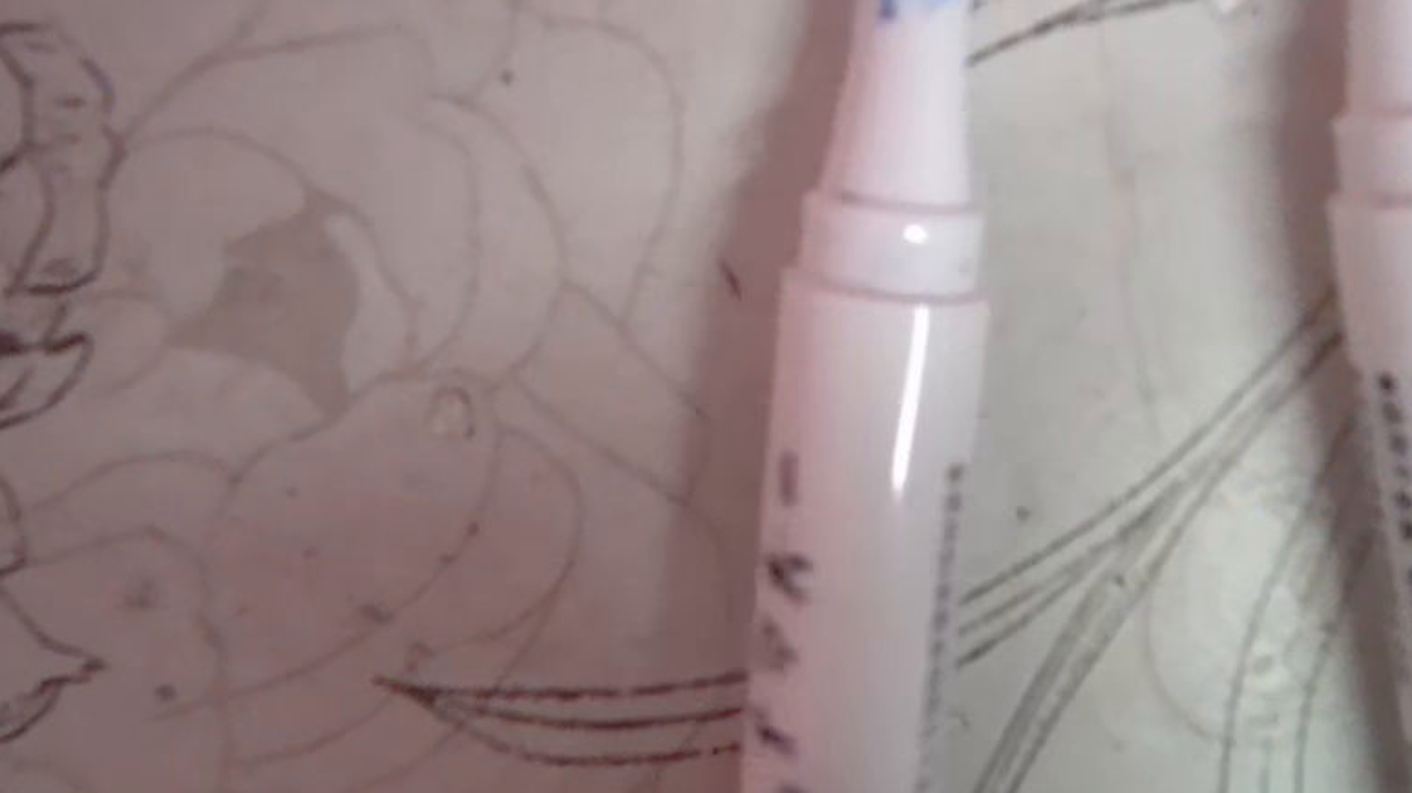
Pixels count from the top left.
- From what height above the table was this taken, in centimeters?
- 8.5 cm
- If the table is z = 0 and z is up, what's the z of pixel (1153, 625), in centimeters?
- 0.0 cm
